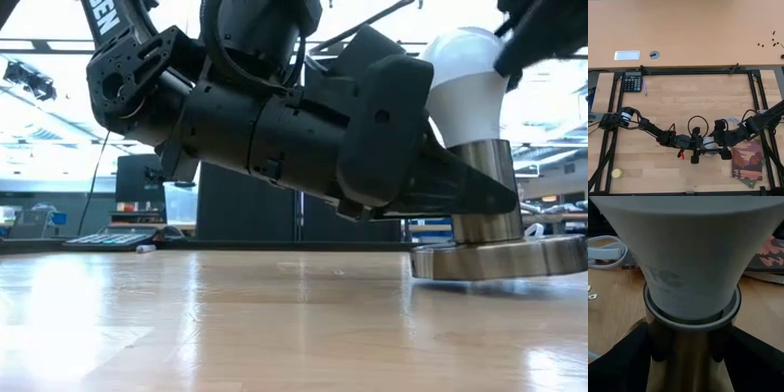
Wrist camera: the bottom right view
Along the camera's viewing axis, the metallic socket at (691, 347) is 8 cm out.
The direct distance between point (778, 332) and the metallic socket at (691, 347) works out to 13 cm.
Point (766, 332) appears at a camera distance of 18 cm.
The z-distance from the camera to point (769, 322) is 19 cm.
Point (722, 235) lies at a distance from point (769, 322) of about 17 cm.
